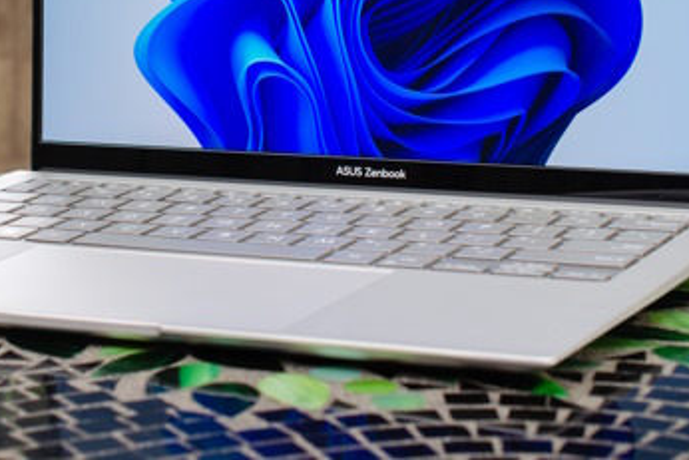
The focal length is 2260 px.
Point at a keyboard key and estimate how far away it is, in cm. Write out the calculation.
Location: (202, 245)
Opposite edges: (78, 239), (323, 253)
Size in the image = √((323 − 78)² + (253 − 239)²) = 245 px
Real size ≈ 8.7 cm
Depth = focal length × real size ÷ size in the image = 2260 × 8.7 ÷ 245 = 80.3 cm
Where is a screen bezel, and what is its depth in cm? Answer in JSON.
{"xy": [427, 168], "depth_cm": 89.3}
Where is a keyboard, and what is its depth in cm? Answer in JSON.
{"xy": [311, 226], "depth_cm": 82.8}
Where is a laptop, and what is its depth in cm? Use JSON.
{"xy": [369, 12], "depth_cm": 89.4}
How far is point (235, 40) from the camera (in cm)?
92.5
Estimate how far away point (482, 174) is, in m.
0.884
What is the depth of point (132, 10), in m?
0.956
